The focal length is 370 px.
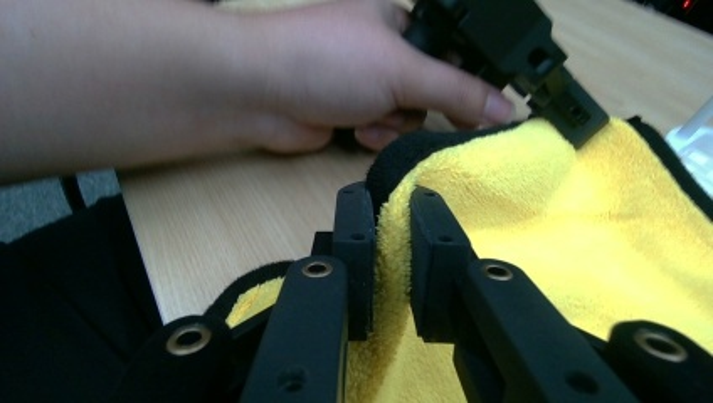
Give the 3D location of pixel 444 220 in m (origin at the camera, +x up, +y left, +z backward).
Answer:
(-0.005, -0.021, -0.086)

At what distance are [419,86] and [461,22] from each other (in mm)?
34

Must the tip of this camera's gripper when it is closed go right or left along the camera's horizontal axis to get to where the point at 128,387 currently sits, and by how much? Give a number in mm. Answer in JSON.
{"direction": "left", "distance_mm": 39}

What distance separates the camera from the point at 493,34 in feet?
0.51

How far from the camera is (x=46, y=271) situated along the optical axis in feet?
0.71

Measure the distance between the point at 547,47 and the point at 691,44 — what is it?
1.305 ft

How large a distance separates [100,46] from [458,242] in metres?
0.17

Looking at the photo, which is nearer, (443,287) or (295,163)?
(443,287)

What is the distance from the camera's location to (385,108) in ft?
0.61

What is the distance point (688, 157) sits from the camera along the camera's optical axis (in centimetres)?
24.2

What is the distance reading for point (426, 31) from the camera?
0.19m

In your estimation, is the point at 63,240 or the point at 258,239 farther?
the point at 63,240

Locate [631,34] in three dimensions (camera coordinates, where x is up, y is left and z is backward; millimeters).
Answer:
(187, -308, -405)

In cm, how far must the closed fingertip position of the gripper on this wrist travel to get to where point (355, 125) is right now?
9.6

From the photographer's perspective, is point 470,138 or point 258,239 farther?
point 258,239

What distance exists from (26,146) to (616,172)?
0.967ft

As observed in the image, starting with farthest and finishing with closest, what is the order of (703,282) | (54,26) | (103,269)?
(103,269)
(703,282)
(54,26)

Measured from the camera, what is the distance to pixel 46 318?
0.663ft

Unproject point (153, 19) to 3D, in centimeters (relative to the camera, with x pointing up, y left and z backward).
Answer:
(8.0, 8.9, -16.0)

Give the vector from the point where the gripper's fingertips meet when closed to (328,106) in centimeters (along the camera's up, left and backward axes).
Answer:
(5.4, 2.2, -6.9)

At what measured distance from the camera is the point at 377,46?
0.17 m

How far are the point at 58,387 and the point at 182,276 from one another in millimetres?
91

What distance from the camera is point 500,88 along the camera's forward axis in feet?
0.63

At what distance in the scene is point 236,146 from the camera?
0.679ft

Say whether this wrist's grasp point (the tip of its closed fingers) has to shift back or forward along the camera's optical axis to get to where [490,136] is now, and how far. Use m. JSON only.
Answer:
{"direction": "forward", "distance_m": 0.059}

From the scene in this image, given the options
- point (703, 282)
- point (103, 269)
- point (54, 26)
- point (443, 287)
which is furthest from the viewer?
point (103, 269)

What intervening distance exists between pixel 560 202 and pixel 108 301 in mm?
265
